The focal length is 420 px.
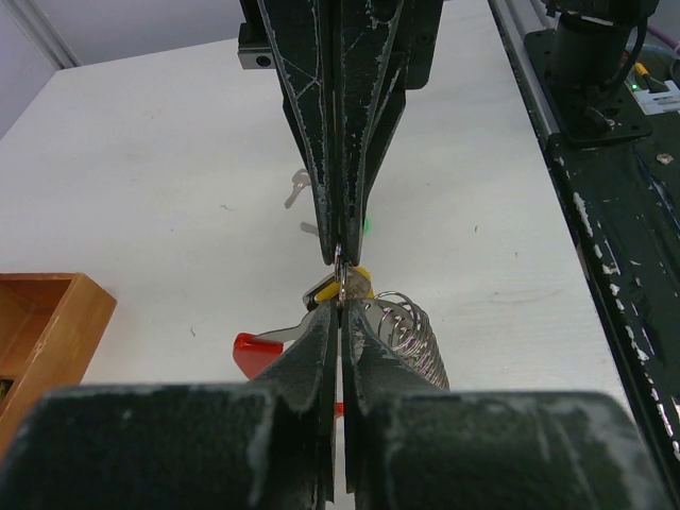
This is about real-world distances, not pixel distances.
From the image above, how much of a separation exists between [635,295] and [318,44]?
0.282 m

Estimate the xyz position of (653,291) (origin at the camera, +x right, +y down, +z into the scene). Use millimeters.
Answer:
(212, 26, 282)

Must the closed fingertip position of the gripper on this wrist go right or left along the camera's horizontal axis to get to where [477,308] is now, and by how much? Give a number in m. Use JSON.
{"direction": "right", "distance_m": 0.098}

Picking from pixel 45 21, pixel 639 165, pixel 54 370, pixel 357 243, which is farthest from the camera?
pixel 45 21

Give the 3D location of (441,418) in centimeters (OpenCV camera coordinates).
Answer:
(0.7, 1.3, 3.2)

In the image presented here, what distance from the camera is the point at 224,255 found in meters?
0.379

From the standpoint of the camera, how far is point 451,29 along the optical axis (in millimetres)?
545

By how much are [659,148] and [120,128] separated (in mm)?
610

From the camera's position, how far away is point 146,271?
38.7cm

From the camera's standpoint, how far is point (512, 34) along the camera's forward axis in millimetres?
497

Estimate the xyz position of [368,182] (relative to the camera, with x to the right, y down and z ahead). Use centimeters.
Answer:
(0.8, -2.7, 15.6)

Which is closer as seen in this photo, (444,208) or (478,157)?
(444,208)

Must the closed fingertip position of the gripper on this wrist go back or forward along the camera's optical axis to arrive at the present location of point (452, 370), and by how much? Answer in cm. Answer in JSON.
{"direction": "forward", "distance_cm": 13.0}

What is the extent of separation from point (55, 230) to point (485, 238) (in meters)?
0.447

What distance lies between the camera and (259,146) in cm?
46.7

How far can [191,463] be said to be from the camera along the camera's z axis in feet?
0.098

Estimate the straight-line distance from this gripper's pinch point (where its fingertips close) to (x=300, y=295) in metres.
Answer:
0.192

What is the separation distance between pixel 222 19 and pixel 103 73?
211 mm

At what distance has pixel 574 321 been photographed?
0.930 ft

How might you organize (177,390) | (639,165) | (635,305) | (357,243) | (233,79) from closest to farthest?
(177,390)
(357,243)
(635,305)
(639,165)
(233,79)

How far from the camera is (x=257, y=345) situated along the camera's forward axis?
0.564 feet

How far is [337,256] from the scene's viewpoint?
0.457ft

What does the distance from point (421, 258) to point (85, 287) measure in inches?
10.83

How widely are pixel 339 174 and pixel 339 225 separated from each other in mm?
17

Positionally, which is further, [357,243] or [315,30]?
[357,243]

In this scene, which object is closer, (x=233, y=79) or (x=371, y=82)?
(x=371, y=82)

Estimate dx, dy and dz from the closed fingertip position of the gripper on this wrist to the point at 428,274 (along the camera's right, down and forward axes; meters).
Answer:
(0.067, -0.003, 0.178)
